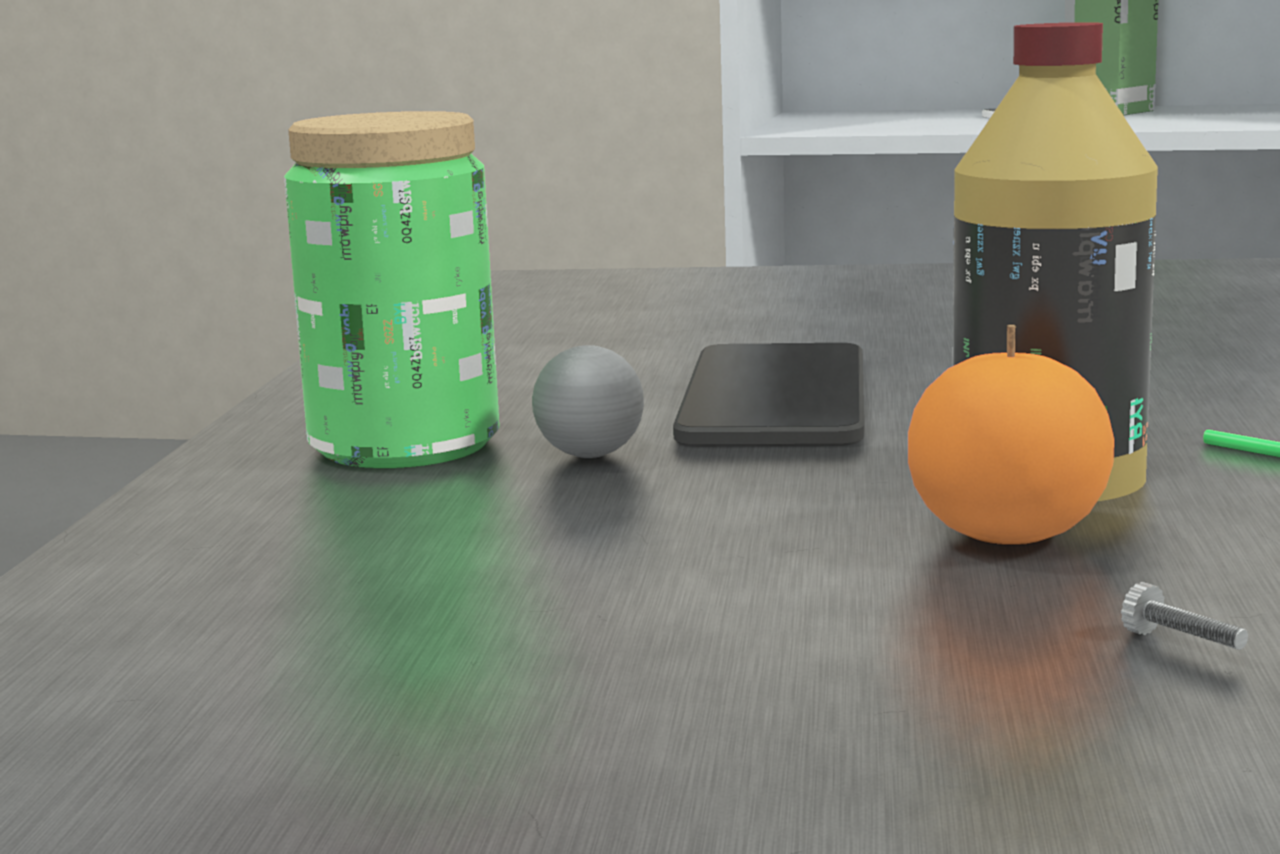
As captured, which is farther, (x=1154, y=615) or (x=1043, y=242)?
(x=1043, y=242)

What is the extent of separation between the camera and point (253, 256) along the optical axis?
167.84 inches

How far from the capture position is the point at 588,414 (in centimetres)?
67.7

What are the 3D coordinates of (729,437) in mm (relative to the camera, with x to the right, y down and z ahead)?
(36, 4, 706)

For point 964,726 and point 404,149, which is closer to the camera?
point 964,726

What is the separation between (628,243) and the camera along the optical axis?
4043 mm

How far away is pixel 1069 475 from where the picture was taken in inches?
21.75

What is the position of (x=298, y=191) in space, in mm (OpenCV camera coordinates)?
(-130, -90, 677)

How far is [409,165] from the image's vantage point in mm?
669

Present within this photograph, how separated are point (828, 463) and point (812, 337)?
23.1cm

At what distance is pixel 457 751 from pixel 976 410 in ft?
0.68

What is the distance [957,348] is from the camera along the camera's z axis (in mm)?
637

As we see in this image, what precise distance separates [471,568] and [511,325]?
39.7cm

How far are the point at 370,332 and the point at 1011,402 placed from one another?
0.829ft

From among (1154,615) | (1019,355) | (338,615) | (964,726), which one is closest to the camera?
(964,726)

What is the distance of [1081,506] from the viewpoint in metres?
0.56

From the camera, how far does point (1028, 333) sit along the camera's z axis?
609 mm
